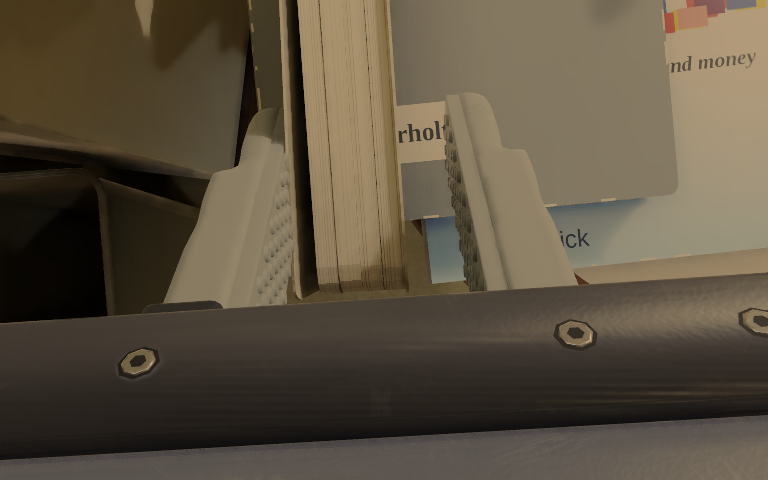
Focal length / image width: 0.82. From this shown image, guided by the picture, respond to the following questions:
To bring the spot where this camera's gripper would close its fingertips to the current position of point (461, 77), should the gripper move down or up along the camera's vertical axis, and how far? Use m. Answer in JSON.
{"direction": "up", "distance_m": 0.050}

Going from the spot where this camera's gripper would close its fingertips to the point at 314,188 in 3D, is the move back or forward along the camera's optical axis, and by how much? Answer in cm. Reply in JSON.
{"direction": "back", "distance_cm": 2.0}

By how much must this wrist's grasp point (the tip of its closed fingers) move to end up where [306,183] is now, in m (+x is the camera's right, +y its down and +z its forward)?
(-0.016, 0.013, -0.004)

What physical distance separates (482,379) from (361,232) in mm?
78

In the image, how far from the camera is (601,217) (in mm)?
321

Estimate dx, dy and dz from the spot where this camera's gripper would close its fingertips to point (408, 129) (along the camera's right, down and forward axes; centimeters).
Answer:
(1.5, -2.6, 13.6)

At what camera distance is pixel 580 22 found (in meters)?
0.294

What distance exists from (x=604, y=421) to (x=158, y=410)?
47mm

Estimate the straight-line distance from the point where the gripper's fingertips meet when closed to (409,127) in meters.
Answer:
0.140

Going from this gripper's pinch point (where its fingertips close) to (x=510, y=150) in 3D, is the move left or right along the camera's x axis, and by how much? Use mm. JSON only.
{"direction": "right", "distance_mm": 29}

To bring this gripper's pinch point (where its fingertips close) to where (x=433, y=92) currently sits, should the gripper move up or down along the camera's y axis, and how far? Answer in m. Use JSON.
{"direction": "up", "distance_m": 0.043}

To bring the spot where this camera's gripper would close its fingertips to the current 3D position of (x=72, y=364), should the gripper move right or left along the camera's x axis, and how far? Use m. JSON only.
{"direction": "left", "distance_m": 0.034}

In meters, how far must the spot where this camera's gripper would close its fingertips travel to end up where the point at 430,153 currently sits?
0.139

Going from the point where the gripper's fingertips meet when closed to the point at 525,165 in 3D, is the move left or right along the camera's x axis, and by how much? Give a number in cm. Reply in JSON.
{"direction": "right", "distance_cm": 3.1}

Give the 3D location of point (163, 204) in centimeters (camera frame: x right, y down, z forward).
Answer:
(-23.0, -3.7, 65.8)

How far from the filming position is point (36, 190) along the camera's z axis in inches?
22.54

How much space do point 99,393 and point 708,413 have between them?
0.212ft

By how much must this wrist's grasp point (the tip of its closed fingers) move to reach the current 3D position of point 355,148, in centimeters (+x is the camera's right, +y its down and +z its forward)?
(-0.3, 0.6, -2.0)

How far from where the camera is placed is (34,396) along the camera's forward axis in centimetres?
7.1

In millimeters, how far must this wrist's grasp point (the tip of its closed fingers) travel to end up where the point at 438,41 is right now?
153
